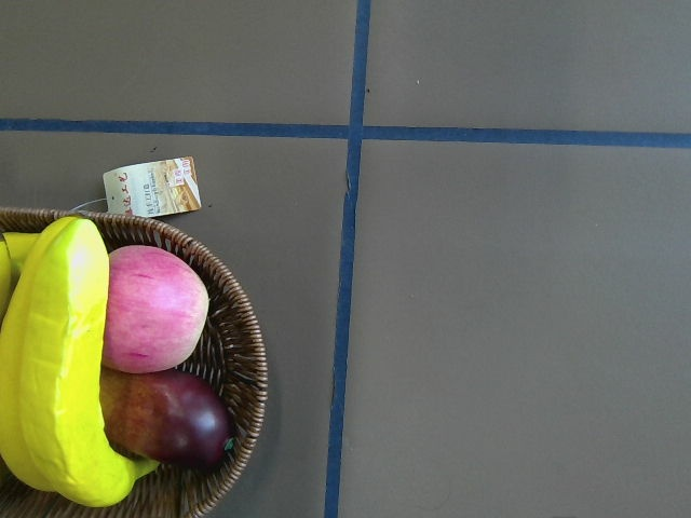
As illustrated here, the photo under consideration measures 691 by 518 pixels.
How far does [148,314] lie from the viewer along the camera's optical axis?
30.2cm

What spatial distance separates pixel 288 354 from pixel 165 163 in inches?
6.89

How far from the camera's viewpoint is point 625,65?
348mm

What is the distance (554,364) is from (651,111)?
0.619ft

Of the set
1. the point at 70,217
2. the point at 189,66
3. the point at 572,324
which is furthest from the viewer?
the point at 189,66

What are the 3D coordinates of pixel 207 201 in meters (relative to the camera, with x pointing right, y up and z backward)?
(-0.108, 0.043, -0.387)

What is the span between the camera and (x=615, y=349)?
34.7 centimetres

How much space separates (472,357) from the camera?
14.17 inches

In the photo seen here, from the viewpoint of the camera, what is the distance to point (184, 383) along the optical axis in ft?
1.08

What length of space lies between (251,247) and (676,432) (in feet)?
1.08

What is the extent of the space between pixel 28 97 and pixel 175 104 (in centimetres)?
12.8

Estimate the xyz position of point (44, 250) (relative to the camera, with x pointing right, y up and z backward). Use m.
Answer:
(-0.170, 0.004, -0.281)

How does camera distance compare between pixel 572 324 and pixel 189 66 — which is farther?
pixel 189 66

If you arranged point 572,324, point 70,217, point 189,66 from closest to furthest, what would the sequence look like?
point 70,217, point 572,324, point 189,66

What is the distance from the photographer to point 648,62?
34.6cm

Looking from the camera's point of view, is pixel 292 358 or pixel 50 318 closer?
pixel 50 318

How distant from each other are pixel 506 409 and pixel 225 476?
0.20 meters

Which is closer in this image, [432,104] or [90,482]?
[90,482]

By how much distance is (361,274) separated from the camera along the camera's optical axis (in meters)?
0.37

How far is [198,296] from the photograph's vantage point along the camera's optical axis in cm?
32.7

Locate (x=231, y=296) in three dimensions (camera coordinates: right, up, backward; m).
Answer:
(-0.079, -0.027, -0.344)

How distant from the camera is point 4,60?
0.41m

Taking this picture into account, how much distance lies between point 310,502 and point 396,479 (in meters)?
0.07
